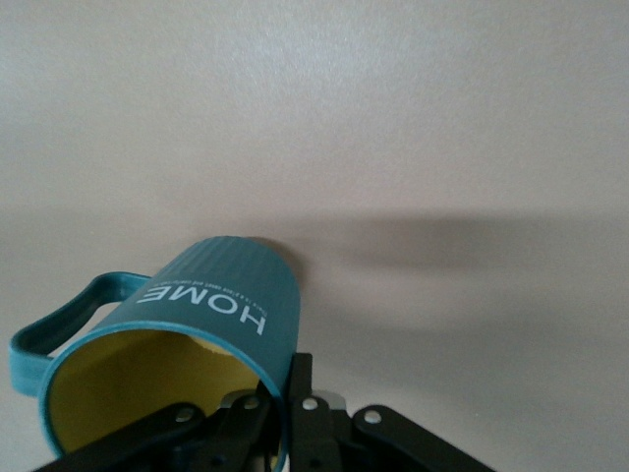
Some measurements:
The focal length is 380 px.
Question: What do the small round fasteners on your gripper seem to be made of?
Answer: They look like metal.

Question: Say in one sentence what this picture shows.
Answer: My black gripper is at the rim of a teal mug with a yellow inside, against a plain pale surface.

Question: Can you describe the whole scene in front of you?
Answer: A teal mug with a handle and white lettering is at the lower left, tilted so that its yellow inside shows. My black gripper fingers reach in from the bottom edge, with one in front of the mug's opening and one beside its outer wall. The rest of the view is a plain, pale greyish surface with soft shadows on it.

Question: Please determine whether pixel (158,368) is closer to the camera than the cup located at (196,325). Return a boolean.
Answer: false

